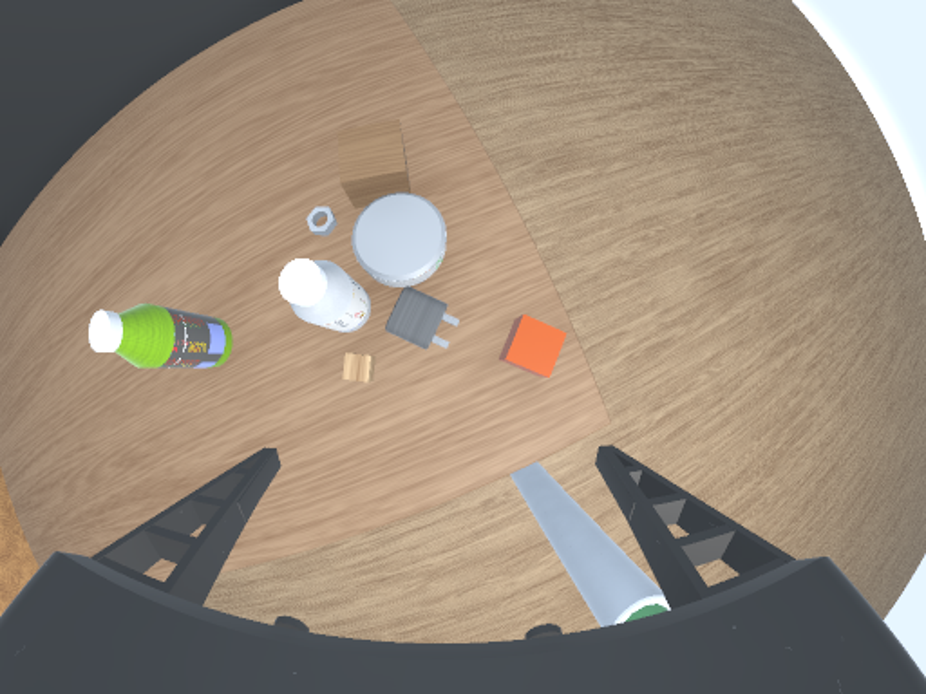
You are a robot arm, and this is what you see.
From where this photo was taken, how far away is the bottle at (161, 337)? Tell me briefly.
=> 22.2 cm or so.
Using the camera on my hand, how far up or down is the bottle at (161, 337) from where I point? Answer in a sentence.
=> Jog 0.6 cm up.
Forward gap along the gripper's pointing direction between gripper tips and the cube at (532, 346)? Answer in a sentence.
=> I'd say 20.0 cm.
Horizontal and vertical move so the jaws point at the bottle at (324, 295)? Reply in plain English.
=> 8.0 cm left and 2.7 cm up to line up with the bottle at (324, 295).
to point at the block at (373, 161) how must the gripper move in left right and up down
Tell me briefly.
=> 6.2 cm left and 13.2 cm up in the gripper frame.
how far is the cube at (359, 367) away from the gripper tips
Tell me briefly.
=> Looks like 22.7 cm.
